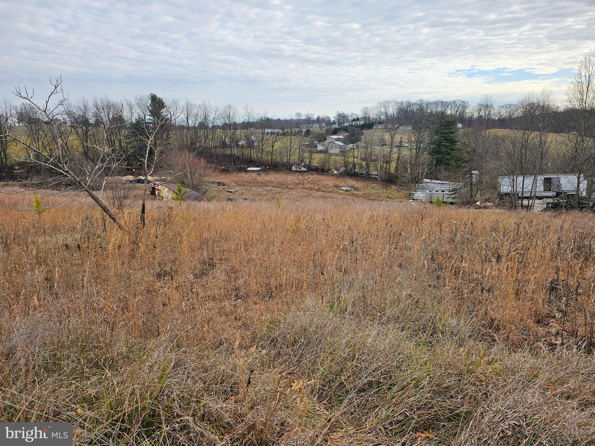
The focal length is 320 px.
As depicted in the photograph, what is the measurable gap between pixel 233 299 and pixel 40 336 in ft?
5.69

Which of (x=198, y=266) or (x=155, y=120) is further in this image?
(x=155, y=120)

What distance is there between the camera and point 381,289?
375cm

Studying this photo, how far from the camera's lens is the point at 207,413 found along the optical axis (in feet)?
6.15

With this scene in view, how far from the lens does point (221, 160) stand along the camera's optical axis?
5988cm

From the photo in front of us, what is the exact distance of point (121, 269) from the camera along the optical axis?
13.5ft

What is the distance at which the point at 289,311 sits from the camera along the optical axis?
3277mm

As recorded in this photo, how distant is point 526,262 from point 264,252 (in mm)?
3950

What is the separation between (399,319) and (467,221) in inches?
215

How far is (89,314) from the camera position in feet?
8.88

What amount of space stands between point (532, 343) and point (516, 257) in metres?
2.14

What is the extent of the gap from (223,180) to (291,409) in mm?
43073

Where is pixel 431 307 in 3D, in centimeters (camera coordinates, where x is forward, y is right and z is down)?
(341, 145, 91)

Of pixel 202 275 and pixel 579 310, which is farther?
pixel 202 275

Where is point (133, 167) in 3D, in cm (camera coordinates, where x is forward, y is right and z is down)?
(610, -317, -108)

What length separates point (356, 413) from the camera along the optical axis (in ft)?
6.60

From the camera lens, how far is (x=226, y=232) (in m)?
6.25

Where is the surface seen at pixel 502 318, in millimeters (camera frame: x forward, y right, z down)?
(3318, 2159, 1001)

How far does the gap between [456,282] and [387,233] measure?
2.31 metres

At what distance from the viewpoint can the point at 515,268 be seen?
4184mm

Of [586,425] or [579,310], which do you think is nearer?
[586,425]

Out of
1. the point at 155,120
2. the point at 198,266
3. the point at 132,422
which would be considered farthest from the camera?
the point at 155,120

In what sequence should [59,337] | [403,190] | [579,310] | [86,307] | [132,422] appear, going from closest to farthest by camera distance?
[132,422] → [59,337] → [86,307] → [579,310] → [403,190]
